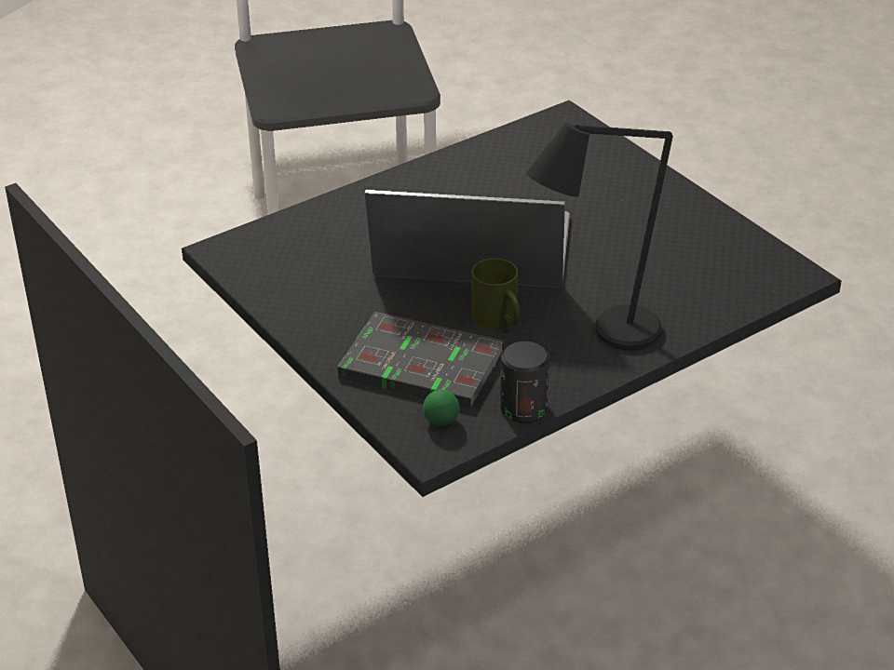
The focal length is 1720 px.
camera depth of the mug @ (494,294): 2.83 meters
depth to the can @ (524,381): 2.63 meters
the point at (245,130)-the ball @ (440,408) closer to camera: the ball @ (440,408)
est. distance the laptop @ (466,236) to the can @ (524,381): 0.36 meters
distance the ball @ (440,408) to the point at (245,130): 2.26 meters
